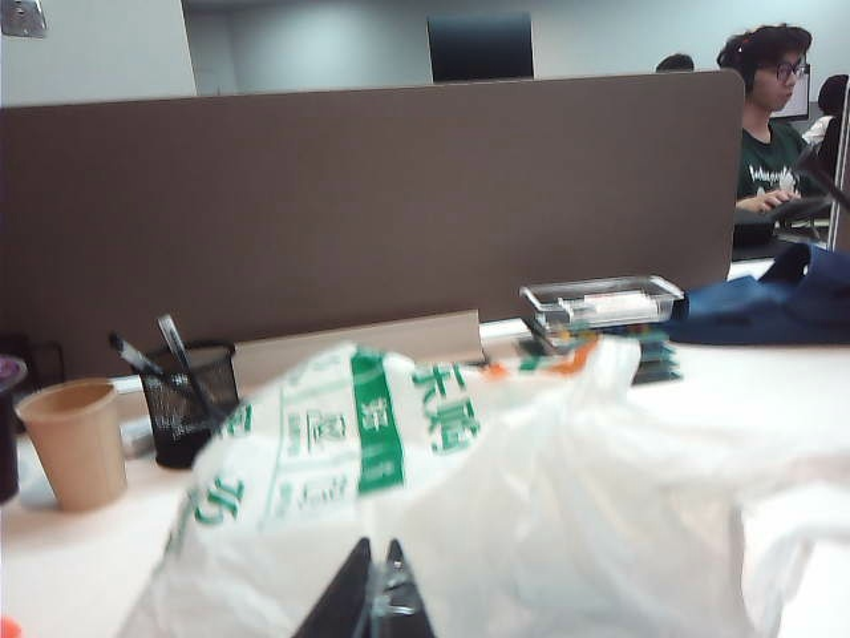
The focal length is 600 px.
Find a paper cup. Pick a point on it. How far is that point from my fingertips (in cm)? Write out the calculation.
Where the fingertips would meet: pixel (377, 562), depth ≈ 9.5 cm
Paper cup: pixel (69, 419), depth ≈ 46.7 cm
Ahead = object depth − fingertip depth = 46.7 − 9.5 = 37.2 cm
Right of the fingertips ≈ -27.3 cm
Down from the fingertips ≈ 3.8 cm
Total distance = √(ahead² + right² + down²) = √(37.2² + (-27.3)² + 3.8²) = 46.3 cm
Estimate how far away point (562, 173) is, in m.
0.808
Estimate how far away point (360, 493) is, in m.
0.260
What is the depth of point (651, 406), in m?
0.619
